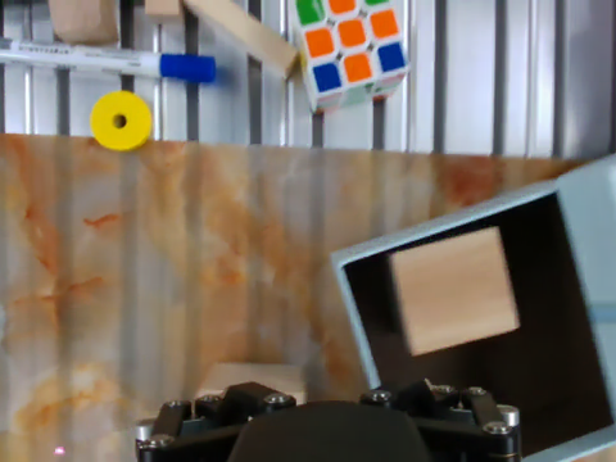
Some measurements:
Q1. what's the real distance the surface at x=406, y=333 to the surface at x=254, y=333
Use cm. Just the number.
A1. 10.5

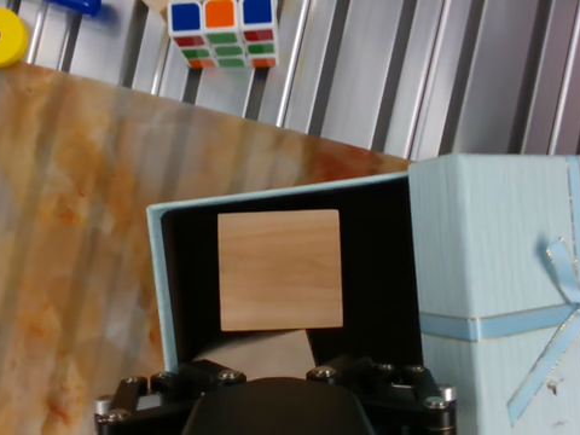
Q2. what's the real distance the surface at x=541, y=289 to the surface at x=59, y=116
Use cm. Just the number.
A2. 28.3

